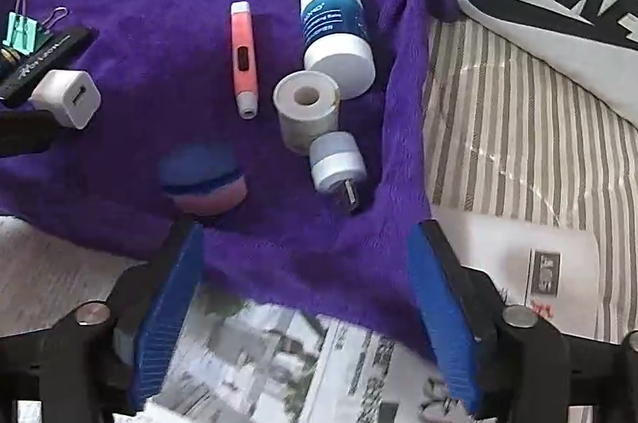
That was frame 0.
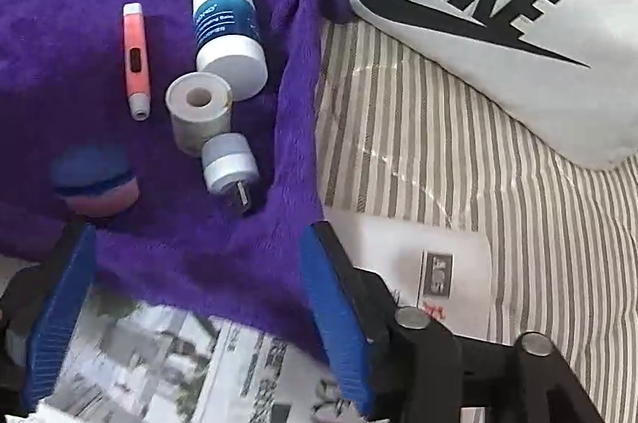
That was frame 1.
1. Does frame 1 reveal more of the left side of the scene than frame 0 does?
No.
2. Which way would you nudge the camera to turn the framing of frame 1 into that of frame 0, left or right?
Left.
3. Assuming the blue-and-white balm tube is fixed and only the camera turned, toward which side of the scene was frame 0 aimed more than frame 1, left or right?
Left.
